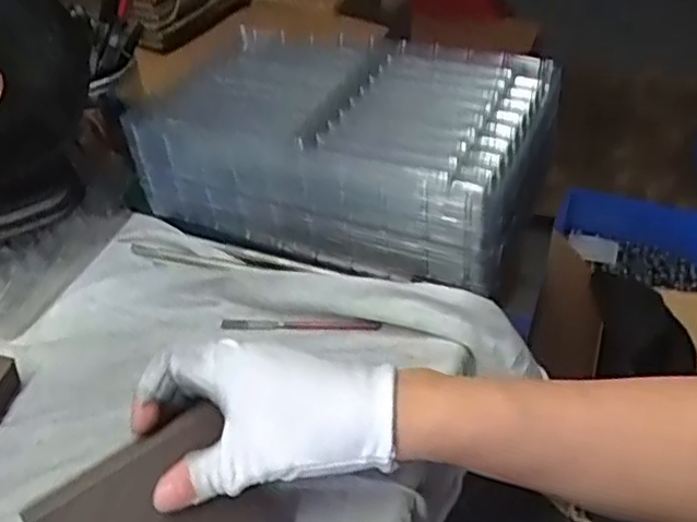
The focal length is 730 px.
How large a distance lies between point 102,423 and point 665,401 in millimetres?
316

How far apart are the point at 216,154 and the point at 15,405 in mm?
210

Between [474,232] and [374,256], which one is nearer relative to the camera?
[474,232]

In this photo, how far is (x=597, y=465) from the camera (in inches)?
13.97

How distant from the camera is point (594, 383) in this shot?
378 millimetres

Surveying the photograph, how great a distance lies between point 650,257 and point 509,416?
1.250 metres

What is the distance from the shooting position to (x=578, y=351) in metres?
1.129

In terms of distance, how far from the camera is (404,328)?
0.478m

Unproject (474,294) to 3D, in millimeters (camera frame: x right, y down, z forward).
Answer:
(83, 22, 482)

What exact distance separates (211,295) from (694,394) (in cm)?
30.7

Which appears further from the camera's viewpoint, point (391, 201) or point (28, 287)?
point (28, 287)

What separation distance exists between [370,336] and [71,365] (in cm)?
19.9

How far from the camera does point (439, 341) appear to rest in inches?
18.52

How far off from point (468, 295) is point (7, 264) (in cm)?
31.8

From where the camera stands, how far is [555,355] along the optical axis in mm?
1155

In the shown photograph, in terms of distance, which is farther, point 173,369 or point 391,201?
point 391,201

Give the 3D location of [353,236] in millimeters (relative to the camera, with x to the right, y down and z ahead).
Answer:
(3, -17, 500)

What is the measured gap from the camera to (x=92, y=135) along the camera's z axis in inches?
24.61

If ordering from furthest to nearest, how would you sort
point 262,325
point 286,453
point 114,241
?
point 114,241 → point 262,325 → point 286,453

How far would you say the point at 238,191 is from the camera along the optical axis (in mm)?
519

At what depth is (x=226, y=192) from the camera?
0.527 metres

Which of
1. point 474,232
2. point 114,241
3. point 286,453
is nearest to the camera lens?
point 286,453

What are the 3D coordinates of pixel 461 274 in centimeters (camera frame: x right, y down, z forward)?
(7.4, 0.9, 48.1)
